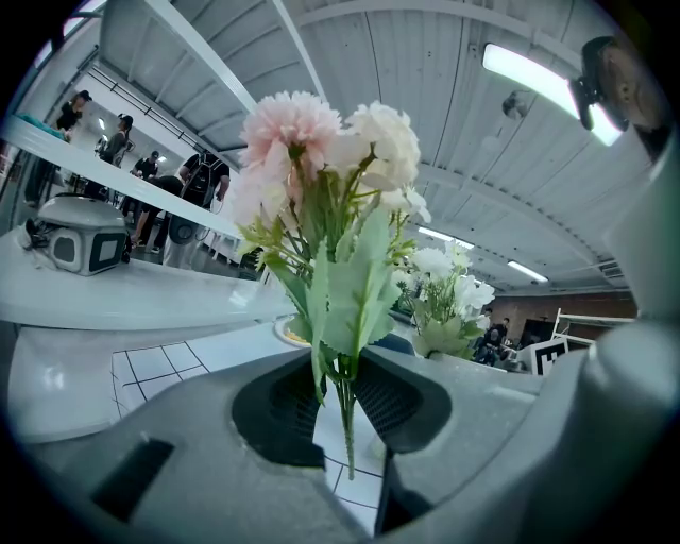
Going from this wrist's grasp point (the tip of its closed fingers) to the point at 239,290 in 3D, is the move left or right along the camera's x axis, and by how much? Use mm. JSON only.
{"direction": "left", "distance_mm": 747}

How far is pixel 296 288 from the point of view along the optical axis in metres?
0.095

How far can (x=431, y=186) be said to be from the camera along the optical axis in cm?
227.8

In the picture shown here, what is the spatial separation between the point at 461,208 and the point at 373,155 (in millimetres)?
3364

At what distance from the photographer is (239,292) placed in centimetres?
100.6

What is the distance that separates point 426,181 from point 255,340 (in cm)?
288.4

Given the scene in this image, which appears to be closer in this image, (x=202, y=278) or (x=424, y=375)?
(x=424, y=375)

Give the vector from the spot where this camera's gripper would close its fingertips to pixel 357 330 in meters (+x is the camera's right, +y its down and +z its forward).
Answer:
(0.002, -0.017, -0.023)

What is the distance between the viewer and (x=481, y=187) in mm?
1653

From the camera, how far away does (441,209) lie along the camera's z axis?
2735 mm

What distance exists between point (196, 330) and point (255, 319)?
0.367 meters

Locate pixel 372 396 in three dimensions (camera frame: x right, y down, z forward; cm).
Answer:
(1.8, 7.4, 7.7)

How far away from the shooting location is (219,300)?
0.721m

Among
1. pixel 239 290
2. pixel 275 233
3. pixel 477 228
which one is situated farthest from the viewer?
pixel 477 228

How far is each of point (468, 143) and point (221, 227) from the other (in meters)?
2.446

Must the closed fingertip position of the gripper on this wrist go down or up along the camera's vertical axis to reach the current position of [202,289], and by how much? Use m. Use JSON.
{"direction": "down", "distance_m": 0.067}

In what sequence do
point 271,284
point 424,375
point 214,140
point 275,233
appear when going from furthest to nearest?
point 271,284 > point 214,140 > point 275,233 > point 424,375

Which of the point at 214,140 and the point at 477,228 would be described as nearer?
the point at 214,140

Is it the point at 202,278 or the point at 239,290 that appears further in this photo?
the point at 239,290

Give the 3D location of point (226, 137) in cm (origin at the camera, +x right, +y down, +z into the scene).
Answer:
(-59.7, -68.8, 59.3)

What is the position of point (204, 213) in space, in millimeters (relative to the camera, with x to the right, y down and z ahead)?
(-438, -178, 410)

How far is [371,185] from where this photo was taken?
3.15 inches

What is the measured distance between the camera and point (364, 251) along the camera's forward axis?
76mm

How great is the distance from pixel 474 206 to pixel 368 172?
3.262m

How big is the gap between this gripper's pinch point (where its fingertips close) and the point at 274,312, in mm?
996

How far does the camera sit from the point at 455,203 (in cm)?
237.5

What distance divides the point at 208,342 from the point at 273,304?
899mm
